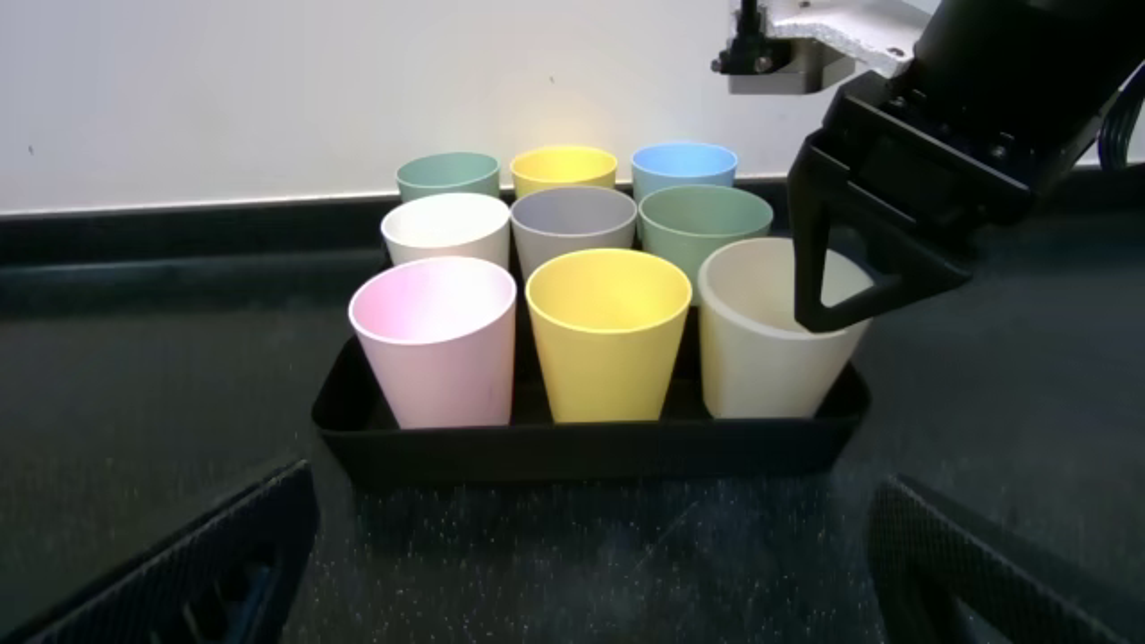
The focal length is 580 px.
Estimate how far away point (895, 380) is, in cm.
33.5
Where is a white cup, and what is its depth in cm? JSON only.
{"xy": [442, 224], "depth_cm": 37.0}
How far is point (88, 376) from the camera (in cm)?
37.8
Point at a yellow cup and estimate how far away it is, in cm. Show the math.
Position in the image: (605, 294)
Opposite edges: (609, 249), (609, 419)
Size in the image = 419 - 249 = 170 px
True size ≈ 8.6 cm
Depth = focal length × true size / size in the image = 580 × 8.6 / 170 = 29.3 cm
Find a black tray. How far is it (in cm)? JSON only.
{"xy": [686, 446], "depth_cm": 26.6}
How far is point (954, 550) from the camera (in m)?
0.077
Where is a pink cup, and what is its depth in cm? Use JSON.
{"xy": [435, 306], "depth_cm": 30.6}
